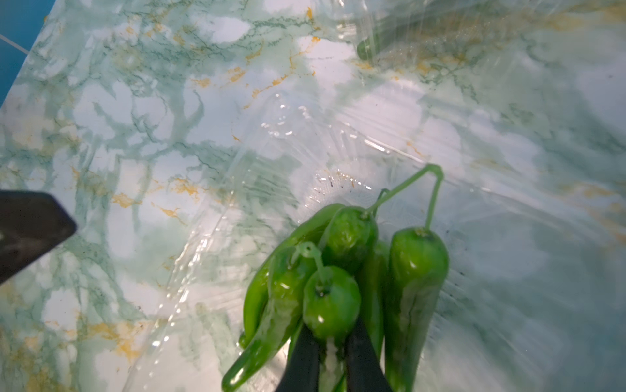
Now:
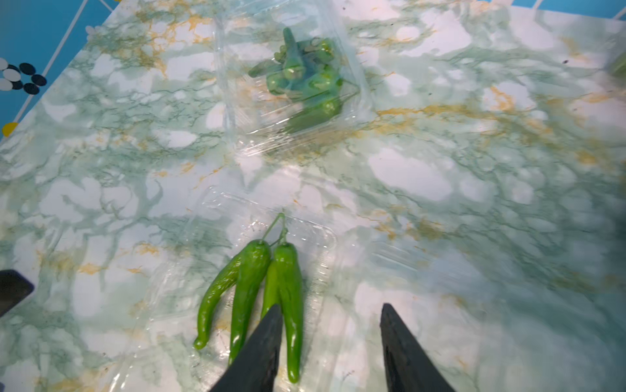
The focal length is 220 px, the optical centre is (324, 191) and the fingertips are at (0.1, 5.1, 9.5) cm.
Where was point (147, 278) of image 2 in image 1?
[184, 226]
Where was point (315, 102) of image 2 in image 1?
out of view
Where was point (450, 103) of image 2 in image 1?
out of view
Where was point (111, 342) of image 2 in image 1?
[146, 296]
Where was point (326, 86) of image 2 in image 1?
out of view
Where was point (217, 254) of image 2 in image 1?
[276, 213]
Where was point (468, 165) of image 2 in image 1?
out of view
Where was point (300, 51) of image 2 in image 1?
out of view
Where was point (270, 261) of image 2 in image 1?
[371, 250]
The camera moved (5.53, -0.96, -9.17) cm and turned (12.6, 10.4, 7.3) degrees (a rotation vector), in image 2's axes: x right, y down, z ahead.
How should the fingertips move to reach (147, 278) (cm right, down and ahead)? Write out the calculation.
Match in image 1: (184, 226)
Lens distortion: small, but non-square pixels can throw off triangulation
Depth by eye ≈ 22.8 cm
Right of the camera ≈ -18.5 cm
Down from the camera ≈ 8.4 cm
Offset = (right, down, depth) − fingertips = (-18.5, 8.4, 22.8) − (0.1, 5.1, 9.5) = (-18.6, 3.3, 13.3) cm
If I closed now, would that point be between the fingertips? no
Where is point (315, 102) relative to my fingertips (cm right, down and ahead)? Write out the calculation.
Match in image 1: out of view, so can't triangulate
Depth by eye ≈ 20.3 cm
Right of the camera ≈ -0.8 cm
Down from the camera ≈ -7.7 cm
Offset = (right, down, depth) − fingertips = (-0.8, -7.7, 20.3) − (0.1, 5.1, 9.5) = (-0.9, -12.8, 10.8) cm
If I closed now, would that point be between the fingertips? no
